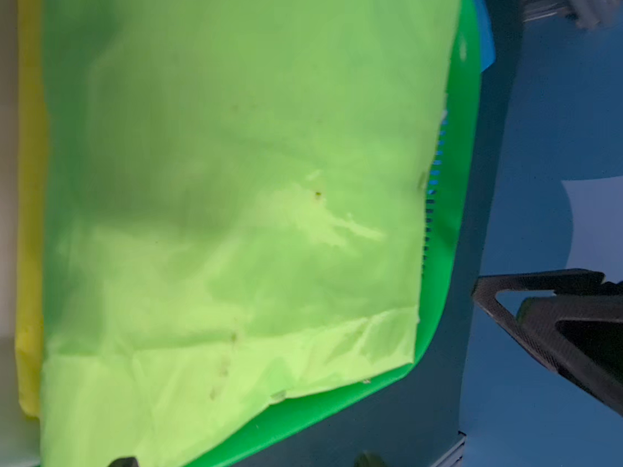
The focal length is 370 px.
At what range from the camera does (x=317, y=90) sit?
0.144 metres

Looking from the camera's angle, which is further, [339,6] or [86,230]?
[339,6]

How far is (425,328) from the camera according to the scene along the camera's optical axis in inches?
12.30

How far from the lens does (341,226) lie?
0.574ft

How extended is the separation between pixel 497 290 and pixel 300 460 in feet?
0.850

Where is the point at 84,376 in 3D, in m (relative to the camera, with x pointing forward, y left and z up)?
(0.109, 0.072, -0.043)

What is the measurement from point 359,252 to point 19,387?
0.155 m

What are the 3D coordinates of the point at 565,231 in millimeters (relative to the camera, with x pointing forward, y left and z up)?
(643, -381, 4)

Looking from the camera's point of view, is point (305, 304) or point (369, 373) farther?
point (369, 373)

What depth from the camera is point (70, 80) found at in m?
0.093

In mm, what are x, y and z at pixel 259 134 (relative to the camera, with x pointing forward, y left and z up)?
(130, 19, 33)

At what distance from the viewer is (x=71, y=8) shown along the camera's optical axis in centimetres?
8.9

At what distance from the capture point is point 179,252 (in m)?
0.120

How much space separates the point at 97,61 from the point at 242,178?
5.6 centimetres

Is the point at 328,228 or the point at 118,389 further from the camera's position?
the point at 328,228

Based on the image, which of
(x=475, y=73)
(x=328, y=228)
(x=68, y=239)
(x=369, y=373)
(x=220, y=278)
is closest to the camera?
(x=68, y=239)

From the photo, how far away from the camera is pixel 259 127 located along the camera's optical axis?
13.0cm

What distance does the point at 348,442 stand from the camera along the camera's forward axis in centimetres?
45.4

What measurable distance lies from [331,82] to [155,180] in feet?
0.258

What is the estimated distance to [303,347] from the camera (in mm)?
179

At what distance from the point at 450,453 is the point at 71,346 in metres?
0.765

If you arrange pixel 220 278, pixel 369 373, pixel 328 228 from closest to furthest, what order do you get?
1. pixel 220 278
2. pixel 328 228
3. pixel 369 373

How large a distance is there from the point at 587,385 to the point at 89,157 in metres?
0.250
